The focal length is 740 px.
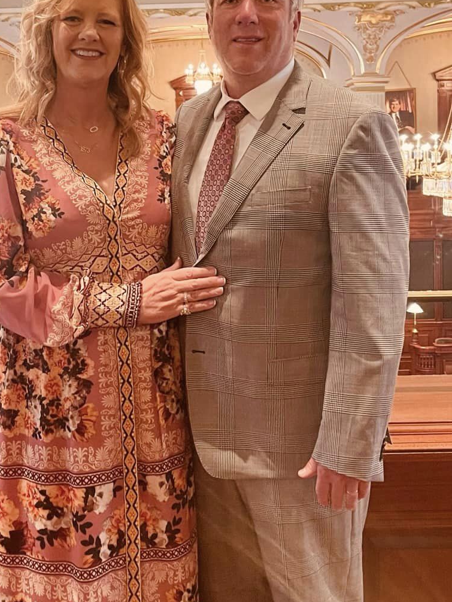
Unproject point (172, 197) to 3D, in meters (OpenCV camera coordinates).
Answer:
(-0.11, -0.22, 1.56)

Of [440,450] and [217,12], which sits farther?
[440,450]

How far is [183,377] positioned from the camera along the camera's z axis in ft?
5.41

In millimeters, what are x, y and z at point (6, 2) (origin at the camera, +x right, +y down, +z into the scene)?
(-2897, -3933, 9197)

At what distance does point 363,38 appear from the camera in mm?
9857

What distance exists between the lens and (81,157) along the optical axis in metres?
1.53

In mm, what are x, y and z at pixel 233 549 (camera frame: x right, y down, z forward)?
(12, 535, 1728)

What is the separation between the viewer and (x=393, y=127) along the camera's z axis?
1460 millimetres

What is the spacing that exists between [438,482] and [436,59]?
41.4 ft

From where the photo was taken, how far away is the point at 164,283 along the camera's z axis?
147 cm

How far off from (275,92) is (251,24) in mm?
148

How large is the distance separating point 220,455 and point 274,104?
0.72 meters

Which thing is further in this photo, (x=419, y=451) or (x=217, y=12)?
(x=419, y=451)

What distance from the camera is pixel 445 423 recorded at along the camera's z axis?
2132 mm

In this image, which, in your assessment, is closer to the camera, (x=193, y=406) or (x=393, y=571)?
(x=193, y=406)

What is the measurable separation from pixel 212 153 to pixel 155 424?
0.58 metres

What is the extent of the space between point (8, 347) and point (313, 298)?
0.64 metres

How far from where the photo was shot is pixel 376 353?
141 cm

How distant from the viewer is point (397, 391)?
240 cm

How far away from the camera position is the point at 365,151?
1.39m

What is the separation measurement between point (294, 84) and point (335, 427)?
0.68 meters
